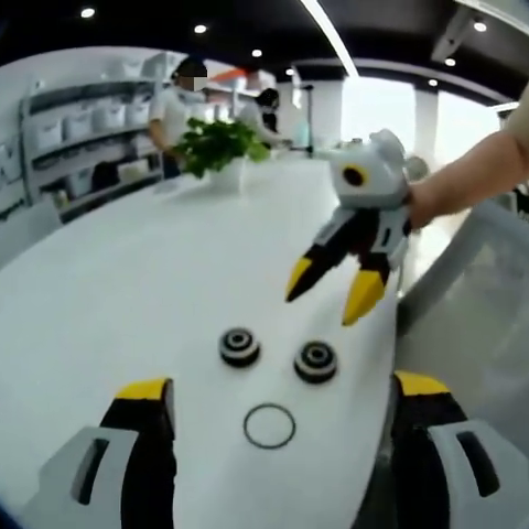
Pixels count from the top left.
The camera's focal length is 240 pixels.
Q: A shout from the camera bounces off each object. Which of the leafy green plant near 209,146 or the small wheel near 239,347 sends its echo back quicker?
A: The small wheel
Q: In image coordinates where y increases downward, which object has the bigger y value: the small wheel near 239,347 or the leafy green plant near 209,146?
A: The small wheel
Q: Assuming the small wheel near 239,347 and the leafy green plant near 209,146 were identical in real size, which would cover more pixels, the leafy green plant near 209,146 or the small wheel near 239,347?
A: The small wheel
